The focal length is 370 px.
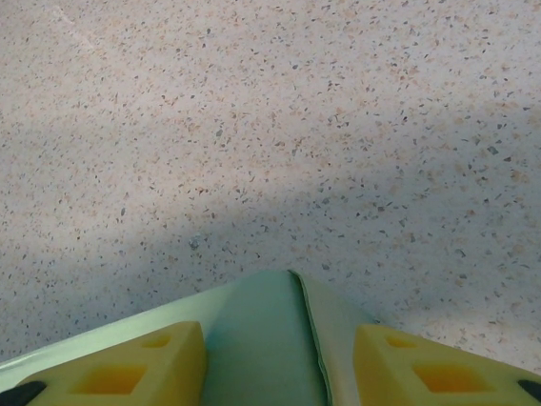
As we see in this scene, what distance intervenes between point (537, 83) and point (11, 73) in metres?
0.417

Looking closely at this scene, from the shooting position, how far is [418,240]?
0.178 meters

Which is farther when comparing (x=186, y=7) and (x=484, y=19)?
(x=186, y=7)

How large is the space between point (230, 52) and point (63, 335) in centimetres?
22.0

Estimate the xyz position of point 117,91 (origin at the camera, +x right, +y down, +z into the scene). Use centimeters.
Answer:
(-11.8, -8.6, 28.8)

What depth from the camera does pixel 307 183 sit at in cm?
20.8

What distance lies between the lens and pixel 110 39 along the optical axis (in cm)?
30.8

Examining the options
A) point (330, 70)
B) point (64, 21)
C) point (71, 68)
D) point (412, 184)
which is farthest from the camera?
point (64, 21)

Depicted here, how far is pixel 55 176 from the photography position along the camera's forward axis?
29.0cm

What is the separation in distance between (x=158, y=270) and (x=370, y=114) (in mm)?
155

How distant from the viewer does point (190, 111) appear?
0.255 m

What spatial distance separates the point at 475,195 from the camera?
0.571 feet

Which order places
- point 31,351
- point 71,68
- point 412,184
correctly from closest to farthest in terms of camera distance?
point 412,184
point 31,351
point 71,68

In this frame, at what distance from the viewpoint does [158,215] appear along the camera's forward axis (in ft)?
0.792

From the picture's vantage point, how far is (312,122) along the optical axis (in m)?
0.217

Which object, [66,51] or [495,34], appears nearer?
[495,34]

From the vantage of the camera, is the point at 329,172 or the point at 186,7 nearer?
the point at 329,172

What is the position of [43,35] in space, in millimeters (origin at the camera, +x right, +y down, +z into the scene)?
(-213, -157, 348)

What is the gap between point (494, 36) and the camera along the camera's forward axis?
19.0 cm

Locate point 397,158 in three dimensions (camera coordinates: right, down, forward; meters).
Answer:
(0.066, -0.023, 0.192)

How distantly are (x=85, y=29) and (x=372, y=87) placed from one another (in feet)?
0.867

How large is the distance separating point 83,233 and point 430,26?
25.8 centimetres

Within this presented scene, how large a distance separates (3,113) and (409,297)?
373 millimetres
